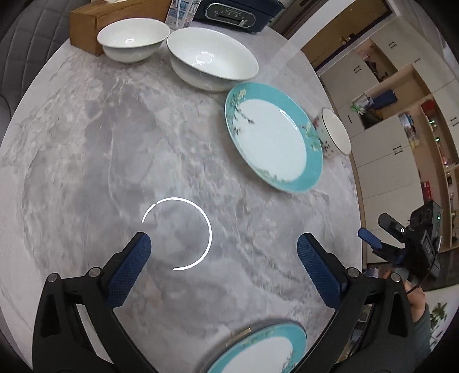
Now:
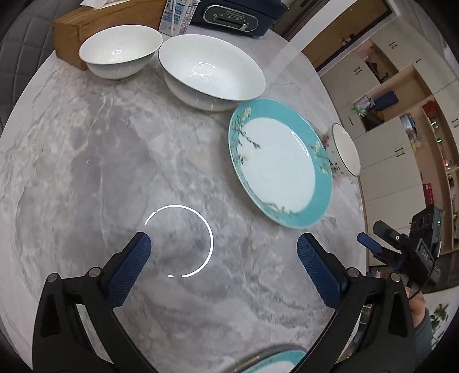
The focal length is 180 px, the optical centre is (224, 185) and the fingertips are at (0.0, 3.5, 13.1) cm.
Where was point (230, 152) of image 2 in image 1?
[227, 123]
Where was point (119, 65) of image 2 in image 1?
[132, 50]
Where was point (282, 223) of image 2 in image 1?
[275, 186]
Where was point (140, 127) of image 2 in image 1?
[148, 102]
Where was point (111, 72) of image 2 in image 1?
[124, 56]
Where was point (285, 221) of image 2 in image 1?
[278, 185]
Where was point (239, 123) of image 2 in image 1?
[235, 101]
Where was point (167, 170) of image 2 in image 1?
[170, 136]
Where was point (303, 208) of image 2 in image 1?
[295, 179]
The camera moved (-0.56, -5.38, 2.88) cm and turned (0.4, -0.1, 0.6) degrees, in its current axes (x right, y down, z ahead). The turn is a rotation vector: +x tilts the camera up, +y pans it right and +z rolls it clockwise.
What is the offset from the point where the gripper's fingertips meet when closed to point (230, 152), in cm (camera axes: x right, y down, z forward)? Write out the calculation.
Same point in image 1: (227, 123)
Lens distortion: too large to triangulate
Depth ≈ 23.1 cm
Right of the camera = (x - centre x) × depth / focal length = (230 - 224) × 23.1 / 180 = 0.8 cm
Down from the camera = (y - centre y) × depth / focal length = (152 - 185) × 23.1 / 180 = -4.2 cm
Offset = (right, down, depth) - fingertips = (0.8, -4.2, 23.1) - (0.0, 3.5, 13.1) = (0.8, -7.7, 10.0) cm
Would the fingertips close on that exact spot? no
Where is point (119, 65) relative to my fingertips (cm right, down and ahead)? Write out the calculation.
Same point in image 1: (132, 50)
Lens distortion: too large to triangulate
Depth ≈ 18.2 cm
Right of the camera ≈ -15.1 cm
Down from the camera ≈ -17.4 cm
Offset = (right, down, depth) - fingertips = (-15.1, -17.4, 18.2) - (0.0, 3.5, 13.1) = (-15.1, -20.9, 5.1) cm
Would the fingertips close on that exact spot? no
